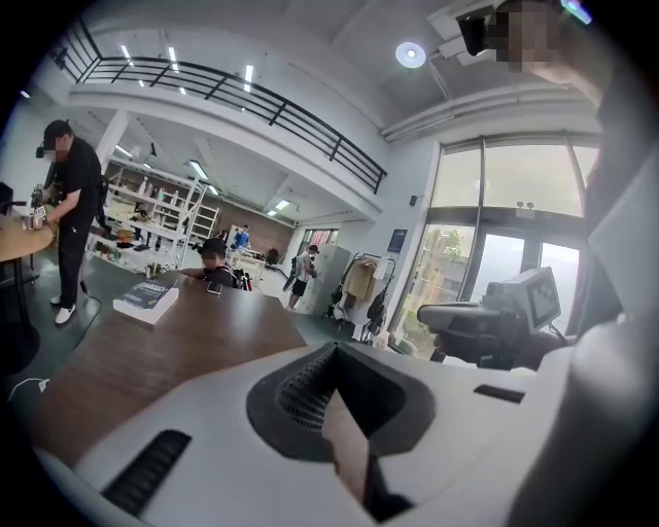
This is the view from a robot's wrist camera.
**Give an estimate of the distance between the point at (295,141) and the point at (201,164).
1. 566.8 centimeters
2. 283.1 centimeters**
2

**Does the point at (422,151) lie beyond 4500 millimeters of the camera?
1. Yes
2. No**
2

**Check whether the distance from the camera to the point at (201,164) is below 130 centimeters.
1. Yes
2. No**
2

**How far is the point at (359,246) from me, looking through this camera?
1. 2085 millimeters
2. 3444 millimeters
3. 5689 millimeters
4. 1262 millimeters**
2

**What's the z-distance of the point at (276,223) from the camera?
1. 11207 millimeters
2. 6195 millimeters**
2

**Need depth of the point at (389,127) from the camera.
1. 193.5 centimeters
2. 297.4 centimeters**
2

